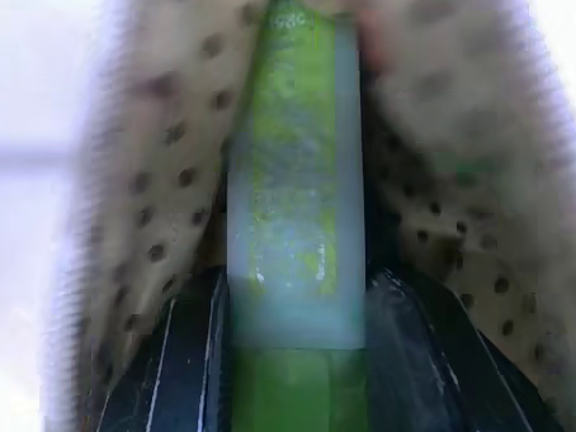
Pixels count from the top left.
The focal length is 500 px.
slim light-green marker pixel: (x=293, y=181)
